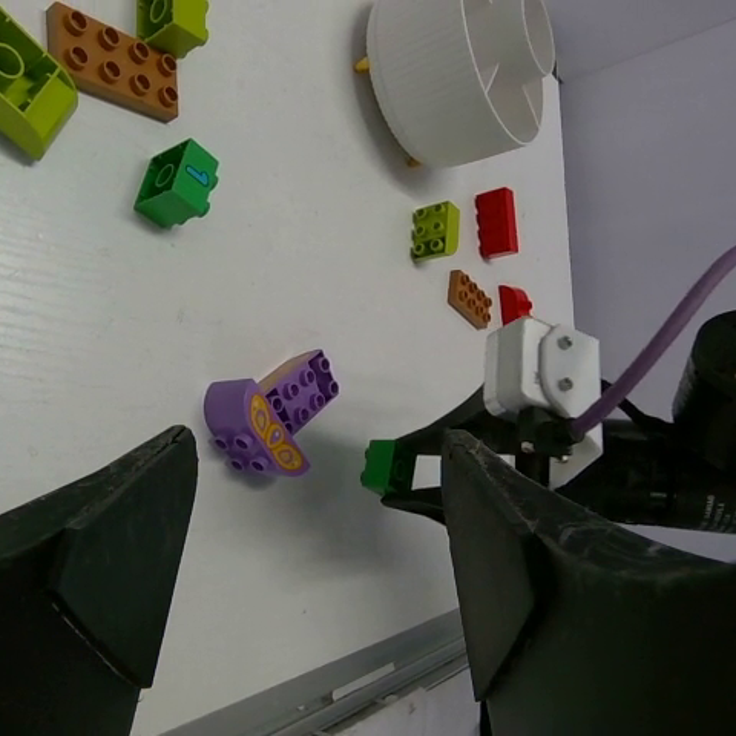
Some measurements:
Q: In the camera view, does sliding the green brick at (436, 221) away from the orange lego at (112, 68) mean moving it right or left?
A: right
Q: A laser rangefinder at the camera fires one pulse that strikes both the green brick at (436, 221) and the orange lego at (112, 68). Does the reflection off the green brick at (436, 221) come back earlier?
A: no
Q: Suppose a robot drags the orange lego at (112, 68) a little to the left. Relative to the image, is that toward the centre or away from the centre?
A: away from the centre
